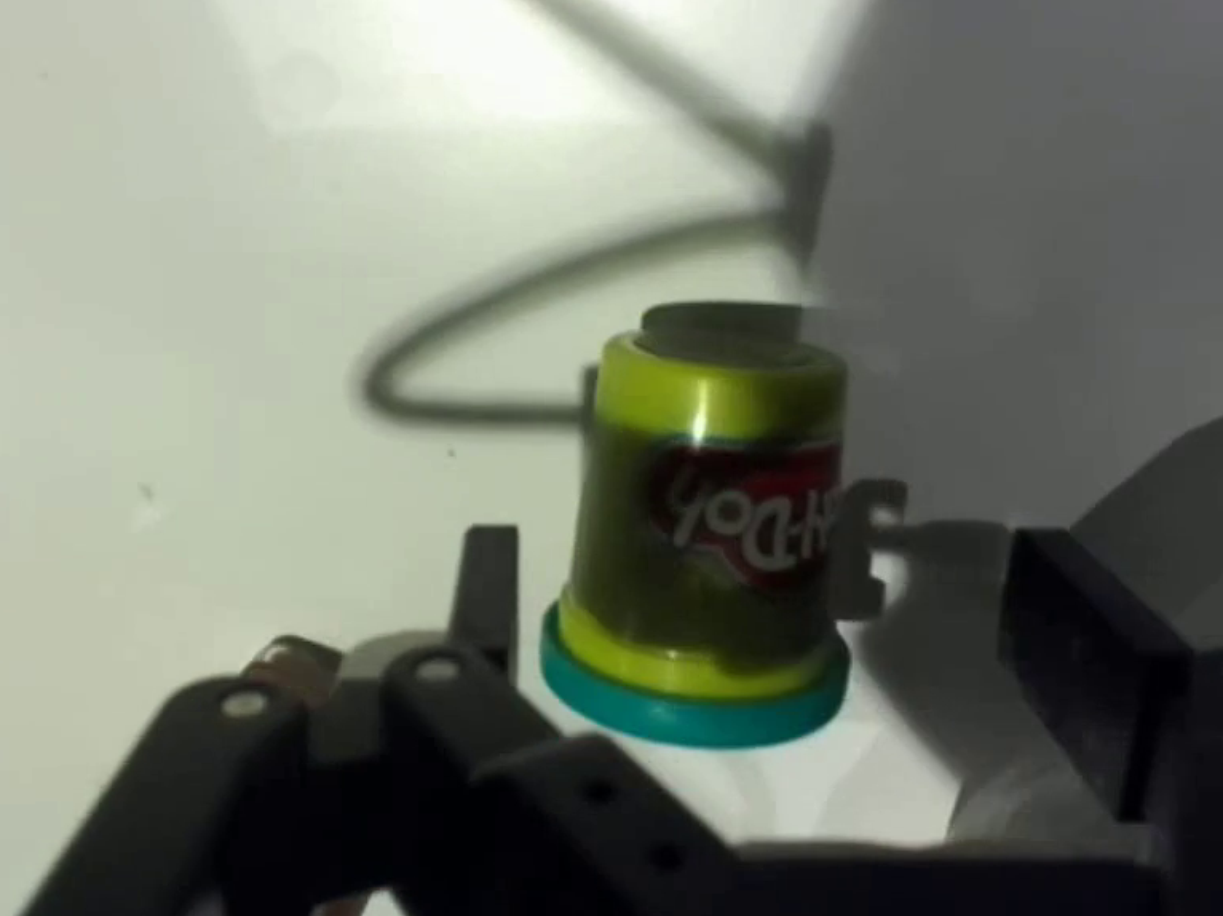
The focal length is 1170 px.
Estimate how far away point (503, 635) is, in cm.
13.2
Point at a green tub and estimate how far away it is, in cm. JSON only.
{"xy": [714, 532], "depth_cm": 16.7}
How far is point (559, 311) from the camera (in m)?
0.20
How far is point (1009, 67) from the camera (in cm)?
17.6
